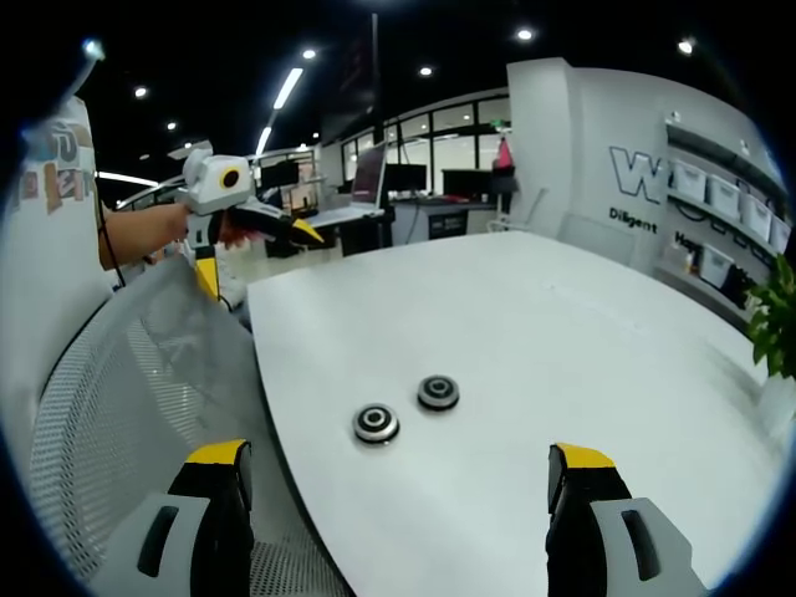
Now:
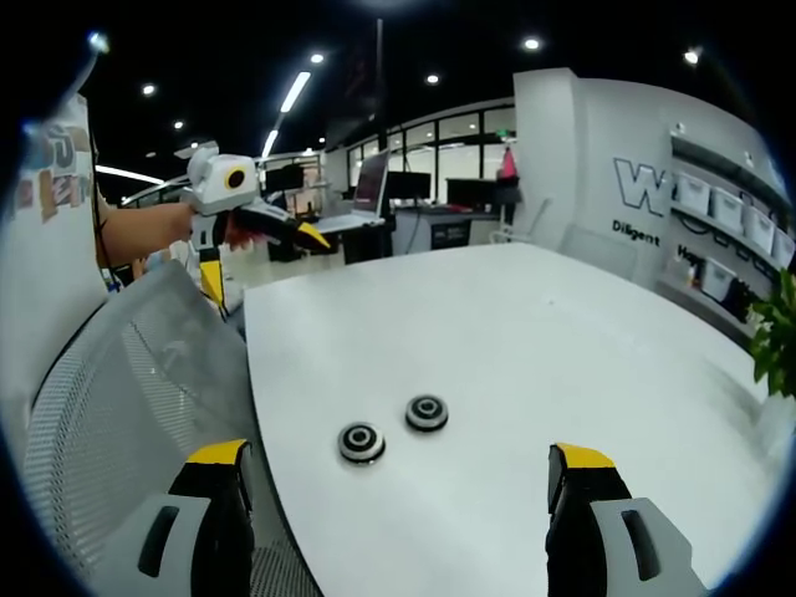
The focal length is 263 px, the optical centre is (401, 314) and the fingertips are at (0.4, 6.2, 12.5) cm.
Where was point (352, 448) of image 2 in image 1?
[367, 429]
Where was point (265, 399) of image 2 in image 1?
[275, 387]
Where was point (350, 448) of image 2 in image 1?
[365, 429]
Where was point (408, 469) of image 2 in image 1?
[422, 450]
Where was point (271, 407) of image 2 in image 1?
[280, 395]
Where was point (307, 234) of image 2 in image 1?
[302, 230]
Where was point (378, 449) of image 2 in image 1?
[392, 430]
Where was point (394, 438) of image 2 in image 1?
[408, 418]
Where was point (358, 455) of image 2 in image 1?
[373, 436]
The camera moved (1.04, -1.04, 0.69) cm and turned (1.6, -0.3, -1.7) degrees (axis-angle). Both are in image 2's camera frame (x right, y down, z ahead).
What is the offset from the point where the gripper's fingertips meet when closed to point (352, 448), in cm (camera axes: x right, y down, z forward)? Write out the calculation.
Same point in image 1: (367, 429)
Lens distortion: too large to triangulate
Depth by eye ≈ 20.7 cm
Right of the camera ≈ -4.3 cm
Down from the camera ≈ 11.7 cm
Offset = (right, down, depth) - fingertips = (-4.3, 11.7, 20.7) - (0.4, 6.2, 12.5) = (-4.7, 5.5, 8.2) cm
Between the fingers? no
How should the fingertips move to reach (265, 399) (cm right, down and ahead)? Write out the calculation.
Same point in image 1: (275, 387)
Lens distortion: too large to triangulate
Depth by eye ≈ 27.3 cm
Right of the camera ≈ -16.3 cm
Down from the camera ≈ 10.2 cm
Offset = (right, down, depth) - fingertips = (-16.3, 10.2, 27.3) - (0.4, 6.2, 12.5) = (-16.7, 4.0, 14.8) cm
Between the fingers? no
